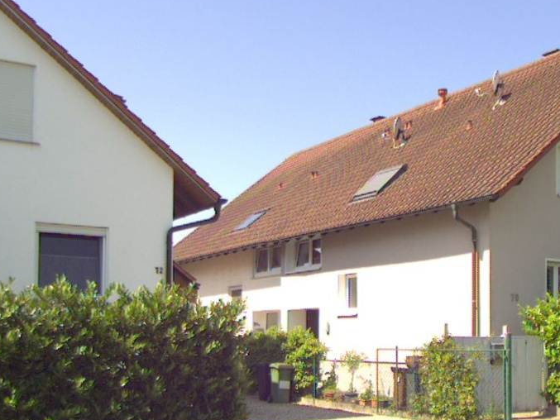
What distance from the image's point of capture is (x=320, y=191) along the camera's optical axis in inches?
1045

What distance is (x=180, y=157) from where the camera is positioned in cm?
1566

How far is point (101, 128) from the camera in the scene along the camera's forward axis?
1528cm

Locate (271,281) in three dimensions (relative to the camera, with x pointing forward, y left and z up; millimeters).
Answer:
(26758, 256, -2260)

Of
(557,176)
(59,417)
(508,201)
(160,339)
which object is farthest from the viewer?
(557,176)

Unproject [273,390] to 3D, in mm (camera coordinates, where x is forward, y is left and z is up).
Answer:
(19240, 152, -4169)

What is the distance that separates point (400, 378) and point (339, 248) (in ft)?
23.7

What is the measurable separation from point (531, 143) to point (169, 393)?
11221 mm

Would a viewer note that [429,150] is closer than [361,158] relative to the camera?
Yes

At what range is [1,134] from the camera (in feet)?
47.0

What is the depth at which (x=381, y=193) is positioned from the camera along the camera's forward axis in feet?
71.9

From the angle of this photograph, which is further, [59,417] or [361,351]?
[361,351]

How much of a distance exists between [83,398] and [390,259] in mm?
12520

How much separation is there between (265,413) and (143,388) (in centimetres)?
534

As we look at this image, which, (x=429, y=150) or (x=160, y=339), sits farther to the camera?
(x=429, y=150)

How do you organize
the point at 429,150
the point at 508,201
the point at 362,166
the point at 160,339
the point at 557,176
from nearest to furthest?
the point at 160,339 → the point at 508,201 → the point at 557,176 → the point at 429,150 → the point at 362,166

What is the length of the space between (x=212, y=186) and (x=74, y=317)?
6.36 metres

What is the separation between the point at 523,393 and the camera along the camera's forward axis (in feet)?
54.2

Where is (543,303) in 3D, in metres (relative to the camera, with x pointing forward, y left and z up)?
(17.07, -5.59, -1.91)

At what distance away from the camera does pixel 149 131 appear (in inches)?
608

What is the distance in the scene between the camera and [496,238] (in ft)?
60.8

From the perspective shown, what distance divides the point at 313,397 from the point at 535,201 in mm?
6874

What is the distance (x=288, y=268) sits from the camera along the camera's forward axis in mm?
25507
